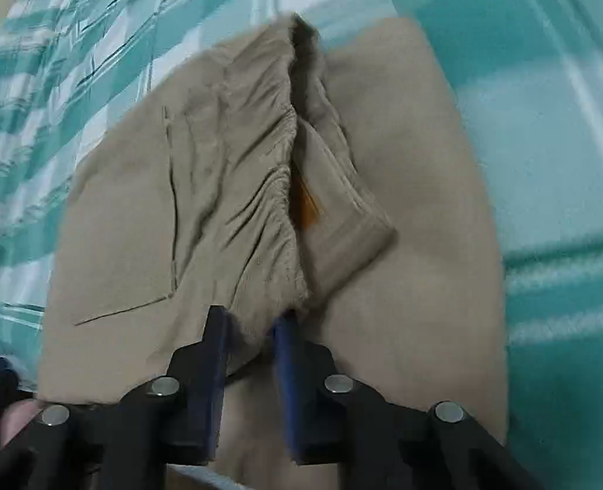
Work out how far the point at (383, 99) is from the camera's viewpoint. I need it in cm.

14.6 centimeters

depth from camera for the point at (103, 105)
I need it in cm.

39.8 centimeters

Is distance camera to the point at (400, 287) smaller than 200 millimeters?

yes

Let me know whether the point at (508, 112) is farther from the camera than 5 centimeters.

yes

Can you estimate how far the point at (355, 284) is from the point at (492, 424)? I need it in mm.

73 millimeters

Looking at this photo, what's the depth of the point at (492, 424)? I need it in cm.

9.8 centimeters

